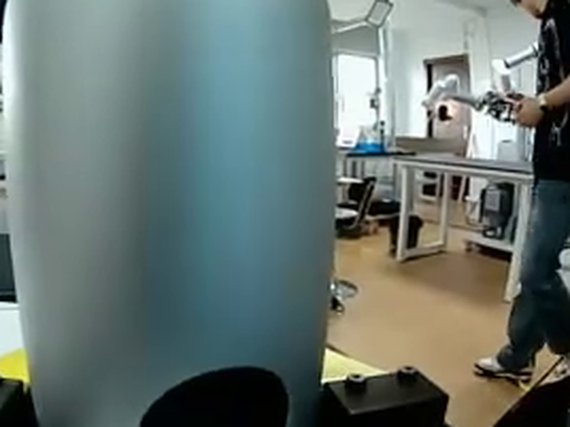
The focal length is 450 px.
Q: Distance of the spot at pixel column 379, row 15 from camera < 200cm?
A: No
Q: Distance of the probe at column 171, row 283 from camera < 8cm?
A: Yes
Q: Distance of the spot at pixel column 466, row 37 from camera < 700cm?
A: Yes
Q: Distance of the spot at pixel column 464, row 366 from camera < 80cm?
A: No
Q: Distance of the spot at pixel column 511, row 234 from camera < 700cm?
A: Yes
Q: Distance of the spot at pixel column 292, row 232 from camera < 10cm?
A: Yes
